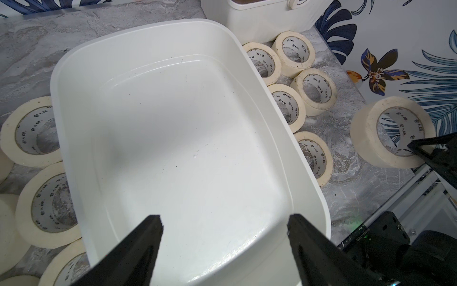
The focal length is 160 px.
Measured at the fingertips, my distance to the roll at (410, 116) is 383mm.
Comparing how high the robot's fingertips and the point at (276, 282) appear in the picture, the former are higher.
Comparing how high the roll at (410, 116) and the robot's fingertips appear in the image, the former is higher.
